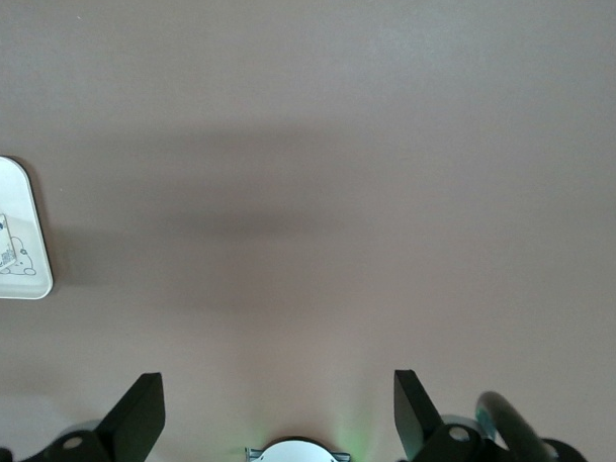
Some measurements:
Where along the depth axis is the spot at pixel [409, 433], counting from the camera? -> About 12.7 centimetres from the camera.
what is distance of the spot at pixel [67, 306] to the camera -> The camera is 60.9 centimetres from the spot at pixel [67, 306].
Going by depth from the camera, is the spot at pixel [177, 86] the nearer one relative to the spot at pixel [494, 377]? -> Yes.
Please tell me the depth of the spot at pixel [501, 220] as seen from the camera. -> 52.0 centimetres or so.
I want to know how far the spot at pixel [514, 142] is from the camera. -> The depth is 48.4 centimetres.
